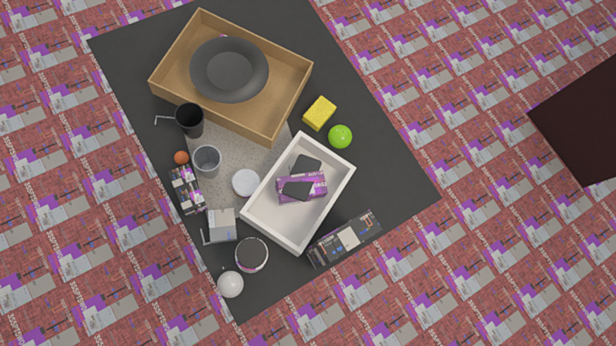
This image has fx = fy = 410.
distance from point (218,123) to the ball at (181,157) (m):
0.16
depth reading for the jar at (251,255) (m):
1.04
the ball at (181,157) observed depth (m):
1.16
